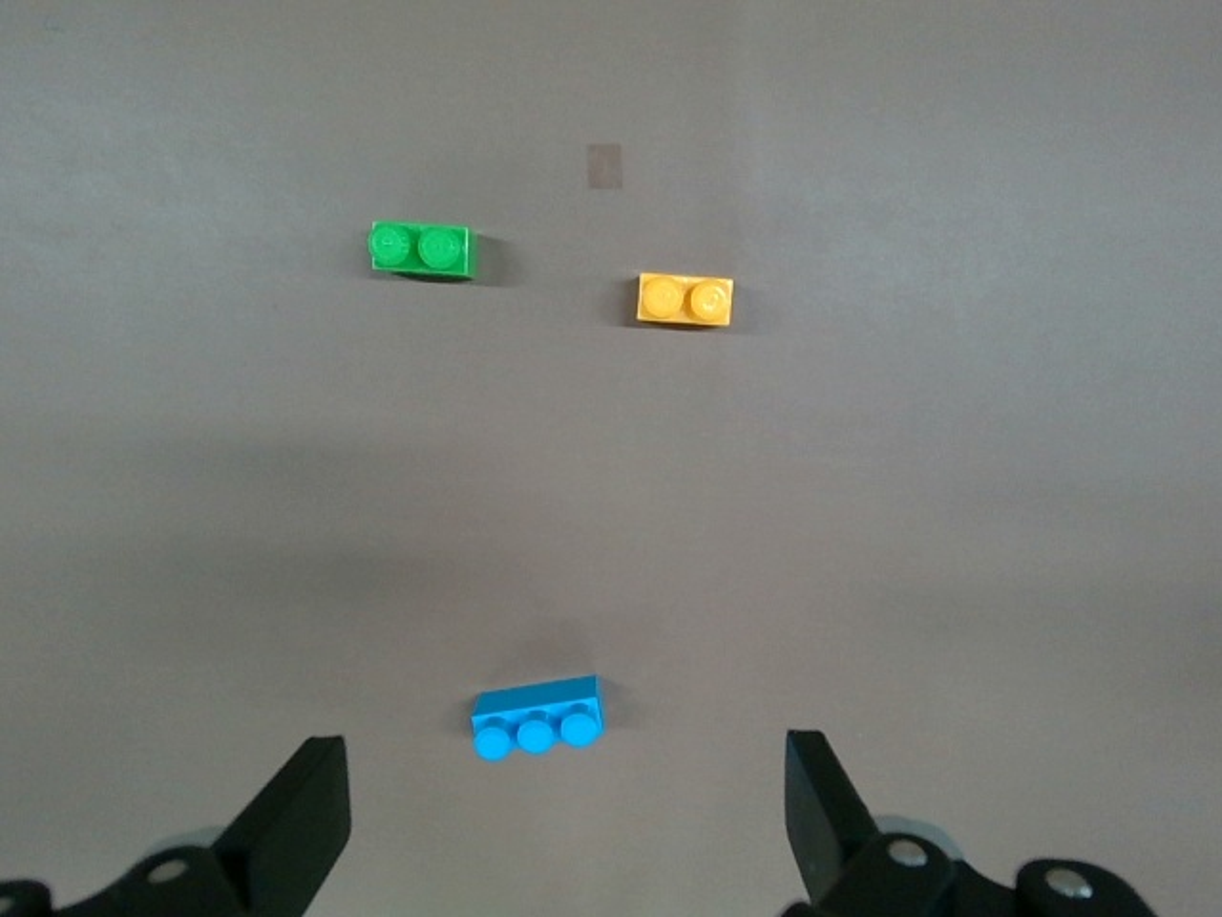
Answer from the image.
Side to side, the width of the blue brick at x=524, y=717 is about 2 in.
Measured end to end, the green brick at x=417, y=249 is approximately 3 in.
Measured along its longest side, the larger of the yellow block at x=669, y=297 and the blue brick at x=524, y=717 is the blue brick.
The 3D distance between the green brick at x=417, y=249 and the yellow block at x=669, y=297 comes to 7 in.
